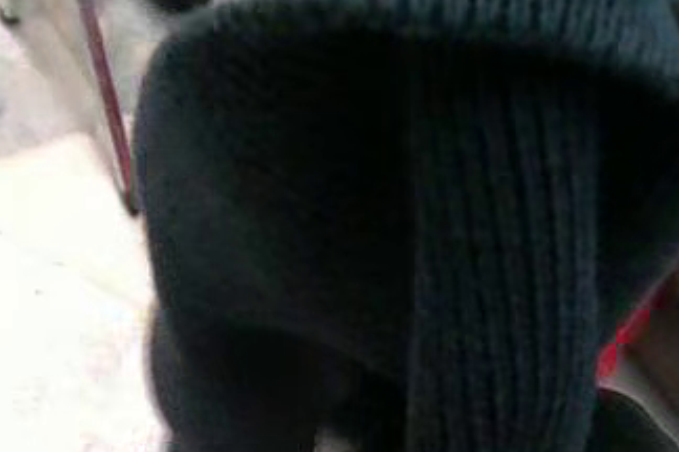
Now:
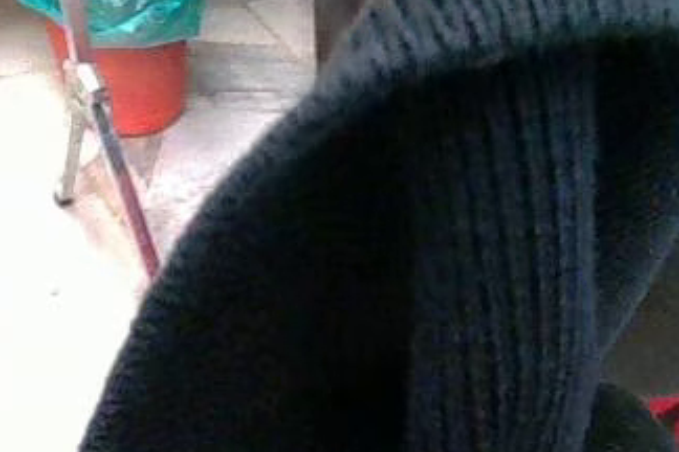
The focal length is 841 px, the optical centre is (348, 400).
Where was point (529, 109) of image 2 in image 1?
on the gripper
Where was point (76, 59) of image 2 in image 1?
out of view
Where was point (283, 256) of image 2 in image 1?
on the gripper
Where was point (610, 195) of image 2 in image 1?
on the gripper
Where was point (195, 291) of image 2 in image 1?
on the gripper
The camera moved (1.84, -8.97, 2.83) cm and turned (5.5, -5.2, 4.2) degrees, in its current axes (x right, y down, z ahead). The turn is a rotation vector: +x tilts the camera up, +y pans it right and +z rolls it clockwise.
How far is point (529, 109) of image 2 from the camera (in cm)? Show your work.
Same point in image 1: it moves with the camera, so can't triangulate
Estimated depth ≈ 5.4 cm
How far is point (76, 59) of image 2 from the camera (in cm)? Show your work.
Same point in image 1: out of view, so can't triangulate
Estimated depth ≈ 87.5 cm
